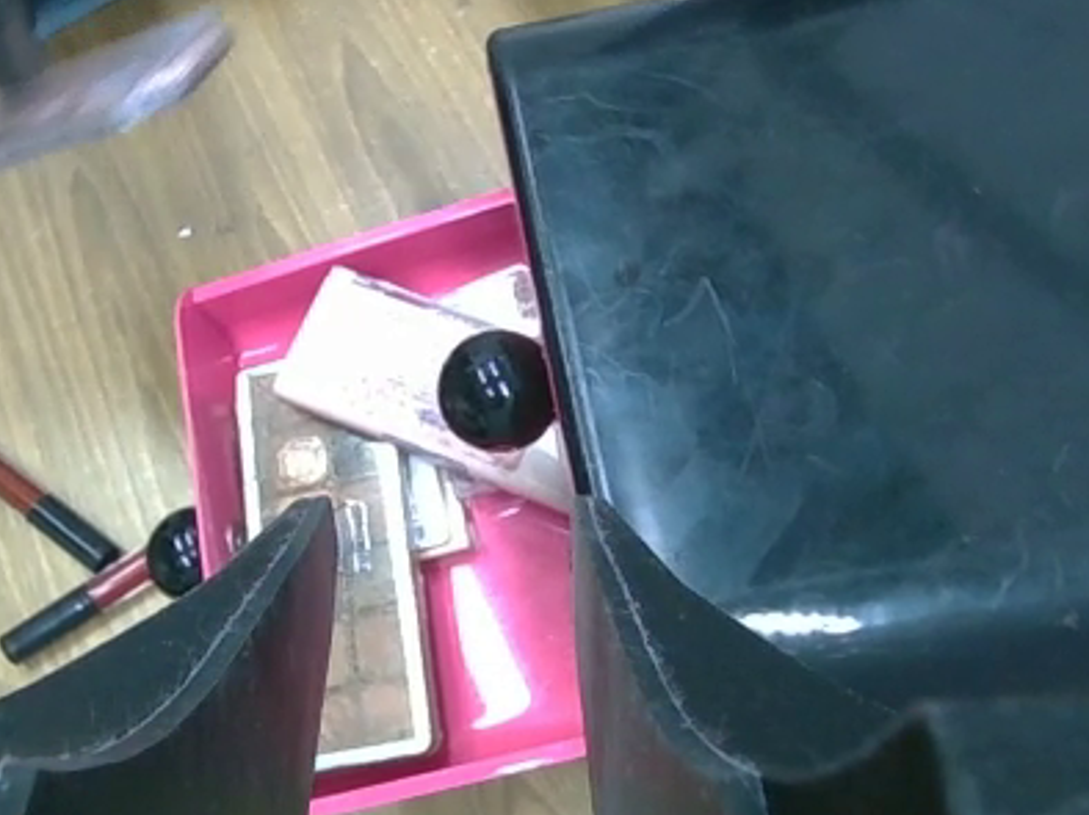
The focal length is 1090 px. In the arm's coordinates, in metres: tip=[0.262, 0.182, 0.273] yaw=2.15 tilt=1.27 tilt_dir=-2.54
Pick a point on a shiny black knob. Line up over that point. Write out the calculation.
Shiny black knob: pixel (496, 396)
Spot straight below the gripper: (528, 688)
Offset right in the picture ≈ -0.001 m
Offset up in the picture ≈ 0.058 m
Picture right, in the arm's axes = (cos(yaw), sin(yaw)) = (cos(2.15), sin(2.15)) = (-0.547, 0.837)
Picture up, in the arm's axes = (-sin(yaw), cos(yaw)) = (-0.837, -0.547)
Move = offset right × picture right + offset up × picture up = -0.001 × (-0.547, 0.837) + 0.058 × (-0.837, -0.547) = (-0.048, -0.033) m
New position = tip + move = (0.262, 0.182) + (-0.048, -0.033) = (0.214, 0.149) m
Length of the move = √((-0.048)² + (-0.033)²) = 0.058 m
Lined up to begin with (within 0.02 m)? 0.058 ≥ 0.02, so no
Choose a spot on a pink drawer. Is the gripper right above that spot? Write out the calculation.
Pink drawer: pixel (496, 598)
Spot straight below the gripper: (528, 688)
Offset right in the picture ≈ -0.009 m
Offset up in the picture ≈ 0.027 m
Picture right, in the arm's axes = (cos(yaw), sin(yaw)) = (cos(2.15), sin(2.15)) = (-0.547, 0.837)
Picture up, in the arm's axes = (-sin(yaw), cos(yaw)) = (-0.837, -0.547)
Move = offset right × picture right + offset up × picture up = -0.009 × (-0.547, 0.837) + 0.027 × (-0.837, -0.547) = (-0.018, -0.022) m
New position = tip + move = (0.262, 0.182) + (-0.018, -0.022) = (0.244, 0.160) m
Length of the move = √((-0.018)² + (-0.022)²) = 0.028 m
Lined up (within 0.02 m)? 0.028 ≥ 0.02, so no
